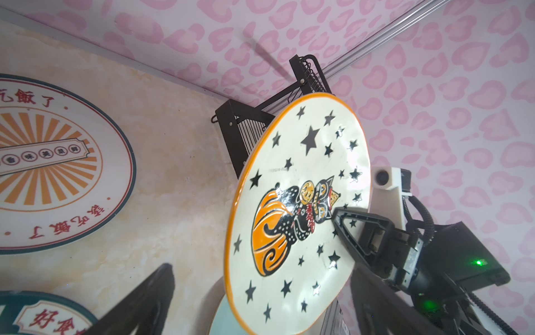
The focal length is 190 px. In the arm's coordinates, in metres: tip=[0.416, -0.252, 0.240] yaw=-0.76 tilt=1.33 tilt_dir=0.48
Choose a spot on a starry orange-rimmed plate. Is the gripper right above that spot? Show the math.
Starry orange-rimmed plate: at (288, 262)
Where the gripper would land: (87, 308)
Gap right in the image ≈ 0.091 m
Gap up in the image ≈ 0.030 m
Image right, in the arm's axes = (cos(yaw), sin(yaw)) = (cos(-0.76), sin(-0.76)) = (0.725, -0.689)
Image up, in the arm's axes = (-sin(yaw), cos(yaw)) = (0.689, 0.725)
Move = gap right × image right + gap up × image up = 0.091 × (0.725, -0.689) + 0.030 × (0.689, 0.725) = (0.087, -0.041) m
Goal = tip + move = (0.416, -0.252) + (0.087, -0.041) = (0.503, -0.293) m
Length of the move = √(0.087² + (-0.041)²) = 0.096 m
Lined up (within 0.02 m)? 0.096 ≥ 0.02, so no
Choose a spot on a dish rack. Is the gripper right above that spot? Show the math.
Dish rack: at (235, 117)
Where the gripper would land: (87, 308)
Gap right in the image ≈ 0.097 m
Gap up in the image ≈ 0.346 m
Image right, in the arm's axes = (cos(yaw), sin(yaw)) = (cos(-0.76), sin(-0.76)) = (0.725, -0.689)
Image up, in the arm's axes = (-sin(yaw), cos(yaw)) = (0.689, 0.725)
Move = gap right × image right + gap up × image up = 0.097 × (0.725, -0.689) + 0.346 × (0.689, 0.725) = (0.309, 0.184) m
Goal = tip + move = (0.416, -0.252) + (0.309, 0.184) = (0.725, -0.068) m
Length of the move = √(0.309² + 0.184²) = 0.360 m
Lined up (within 0.02 m)? 0.360 ≥ 0.02, so no
